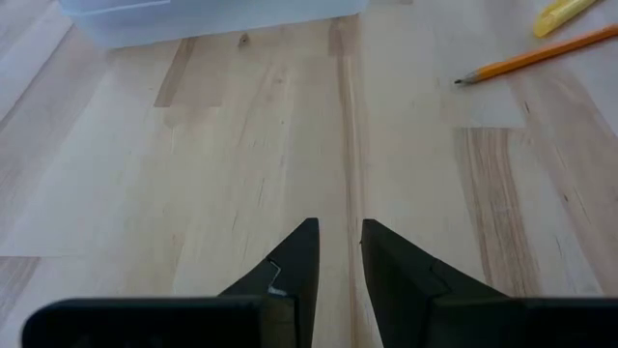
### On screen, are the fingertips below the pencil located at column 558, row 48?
Yes.

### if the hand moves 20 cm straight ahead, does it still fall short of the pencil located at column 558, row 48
No.

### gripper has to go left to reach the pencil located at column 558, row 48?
No.

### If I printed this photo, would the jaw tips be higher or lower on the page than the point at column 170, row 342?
Higher.

